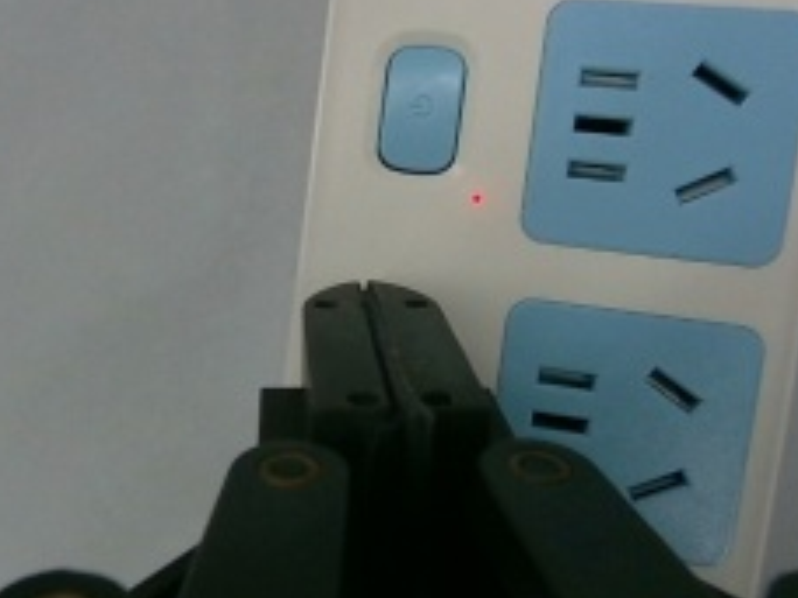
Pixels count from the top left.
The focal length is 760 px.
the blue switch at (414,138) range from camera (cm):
11.1
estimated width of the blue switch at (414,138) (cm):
1.1
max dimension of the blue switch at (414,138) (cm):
1.9
